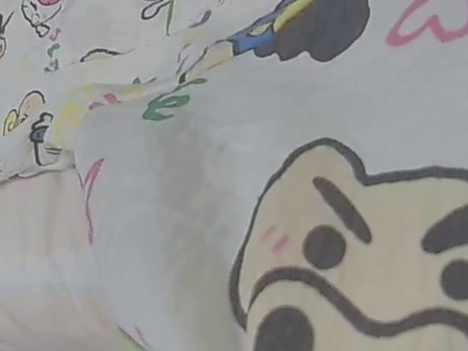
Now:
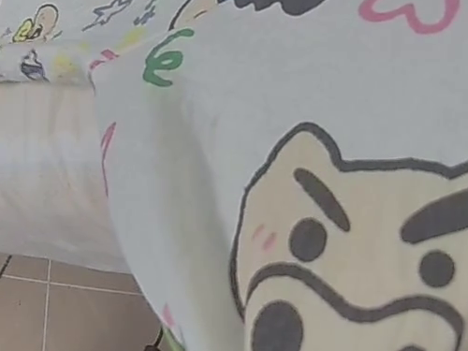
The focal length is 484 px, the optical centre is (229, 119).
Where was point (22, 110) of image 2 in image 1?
[19, 224]
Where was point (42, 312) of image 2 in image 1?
out of view
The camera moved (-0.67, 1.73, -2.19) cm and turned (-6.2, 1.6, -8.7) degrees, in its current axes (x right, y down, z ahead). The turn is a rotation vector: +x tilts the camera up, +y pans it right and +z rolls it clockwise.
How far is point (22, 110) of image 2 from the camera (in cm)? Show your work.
In image 1: (19, 224)
Lens distortion: too large to triangulate
Depth by eye: about 24.8 cm
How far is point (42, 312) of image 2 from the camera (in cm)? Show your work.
In image 1: out of view, so can't triangulate
Depth by eye: about 82.3 cm
